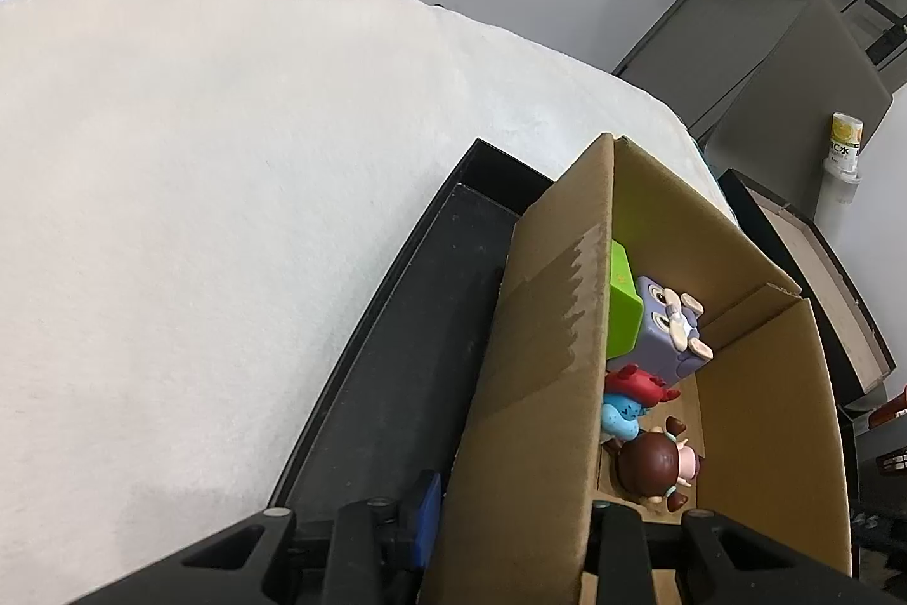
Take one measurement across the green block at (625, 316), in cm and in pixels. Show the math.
Physical span ≈ 4.7 cm
Opposite edges: (624, 355), (627, 258)
Span in the image = sqrt((627 - 624)^2 + (355 - 258)^2) = 97 px
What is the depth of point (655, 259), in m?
0.236
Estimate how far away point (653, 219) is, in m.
0.217
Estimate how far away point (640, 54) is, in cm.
126.3
